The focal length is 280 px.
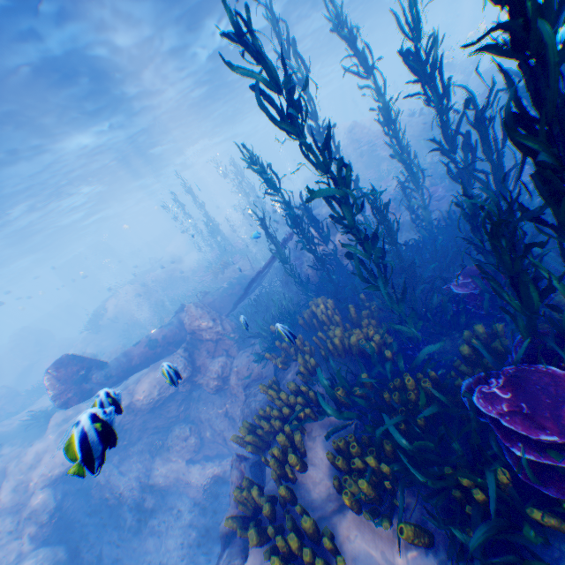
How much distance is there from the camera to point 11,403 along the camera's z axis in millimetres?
21844

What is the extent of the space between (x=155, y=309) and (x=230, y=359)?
16.4m

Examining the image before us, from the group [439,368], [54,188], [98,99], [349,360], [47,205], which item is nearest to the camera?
[439,368]

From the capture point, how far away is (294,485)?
4770 mm

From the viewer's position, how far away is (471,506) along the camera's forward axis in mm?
3123

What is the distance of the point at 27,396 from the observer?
73.0 feet

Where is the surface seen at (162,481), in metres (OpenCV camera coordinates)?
(-5.09, 8.48, 12.03)

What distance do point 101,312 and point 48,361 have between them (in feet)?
26.1

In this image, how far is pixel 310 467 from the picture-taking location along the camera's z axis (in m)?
4.90

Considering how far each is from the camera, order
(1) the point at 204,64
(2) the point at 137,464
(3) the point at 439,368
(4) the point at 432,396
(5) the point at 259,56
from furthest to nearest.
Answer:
(1) the point at 204,64
(2) the point at 137,464
(3) the point at 439,368
(4) the point at 432,396
(5) the point at 259,56

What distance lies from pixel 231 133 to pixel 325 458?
1859 inches

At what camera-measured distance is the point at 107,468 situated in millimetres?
12469

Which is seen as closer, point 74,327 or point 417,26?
point 417,26

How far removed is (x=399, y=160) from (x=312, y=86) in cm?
4956

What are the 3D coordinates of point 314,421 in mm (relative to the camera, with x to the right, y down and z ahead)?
(634, 2738, 5562)

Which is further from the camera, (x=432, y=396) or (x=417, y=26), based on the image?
(x=417, y=26)

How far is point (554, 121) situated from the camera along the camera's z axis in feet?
8.46

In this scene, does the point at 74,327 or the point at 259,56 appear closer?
the point at 259,56

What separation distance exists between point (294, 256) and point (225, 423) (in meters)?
8.72

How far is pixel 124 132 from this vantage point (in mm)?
20562

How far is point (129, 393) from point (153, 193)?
4579cm

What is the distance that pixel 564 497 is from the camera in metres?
2.74

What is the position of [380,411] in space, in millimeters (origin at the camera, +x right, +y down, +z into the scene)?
(1509, 1983, 4332)
